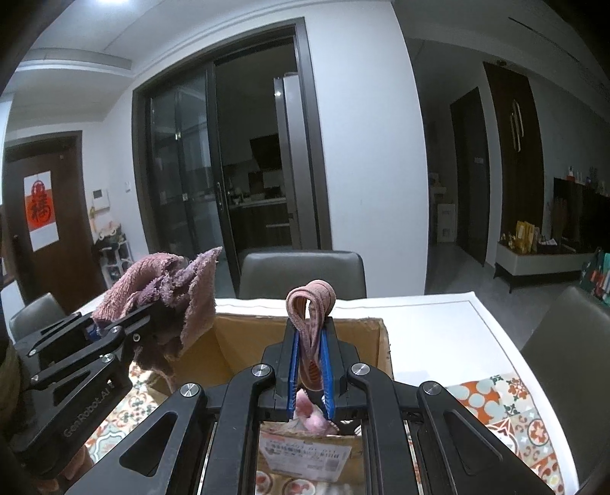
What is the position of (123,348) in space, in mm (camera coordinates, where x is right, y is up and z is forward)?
(-94, -44, 86)

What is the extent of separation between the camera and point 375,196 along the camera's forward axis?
4.111 feet

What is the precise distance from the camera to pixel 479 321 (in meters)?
0.411

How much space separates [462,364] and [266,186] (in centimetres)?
365.6

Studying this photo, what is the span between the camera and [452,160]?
2.711 meters

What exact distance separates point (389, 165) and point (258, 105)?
9.264 feet

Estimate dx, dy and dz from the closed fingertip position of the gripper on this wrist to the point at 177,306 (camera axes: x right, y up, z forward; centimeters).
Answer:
(-8.3, 0.9, 0.0)

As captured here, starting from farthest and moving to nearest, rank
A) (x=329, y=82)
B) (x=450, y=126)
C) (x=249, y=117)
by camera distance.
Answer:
(x=249, y=117)
(x=450, y=126)
(x=329, y=82)

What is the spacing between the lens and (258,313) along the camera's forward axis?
578 mm

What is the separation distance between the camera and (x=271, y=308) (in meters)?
0.591

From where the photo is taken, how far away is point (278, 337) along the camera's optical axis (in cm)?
28.5

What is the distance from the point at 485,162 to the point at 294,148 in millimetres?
2157

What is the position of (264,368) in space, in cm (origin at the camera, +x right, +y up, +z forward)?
(-1.6, -3.8, 7.6)

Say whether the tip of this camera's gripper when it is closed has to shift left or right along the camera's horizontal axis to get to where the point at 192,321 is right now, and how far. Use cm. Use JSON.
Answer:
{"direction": "left", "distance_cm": 7.5}

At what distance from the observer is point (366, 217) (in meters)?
1.308

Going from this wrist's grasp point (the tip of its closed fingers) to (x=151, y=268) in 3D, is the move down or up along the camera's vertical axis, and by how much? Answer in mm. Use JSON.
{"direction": "up", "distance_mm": 33}

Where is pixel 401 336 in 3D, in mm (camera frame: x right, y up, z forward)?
(188, -148, 432)

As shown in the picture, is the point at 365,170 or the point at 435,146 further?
the point at 435,146

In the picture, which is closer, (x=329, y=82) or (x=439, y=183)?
(x=329, y=82)

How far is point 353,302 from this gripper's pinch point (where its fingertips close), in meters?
0.467

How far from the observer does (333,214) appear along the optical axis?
4.392ft

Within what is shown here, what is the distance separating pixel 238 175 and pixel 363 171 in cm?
280.0

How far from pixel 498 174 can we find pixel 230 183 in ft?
12.157

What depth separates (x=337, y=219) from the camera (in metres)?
1.344

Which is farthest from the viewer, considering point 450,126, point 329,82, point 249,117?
point 249,117

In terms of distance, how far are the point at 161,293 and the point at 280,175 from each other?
3.636 m
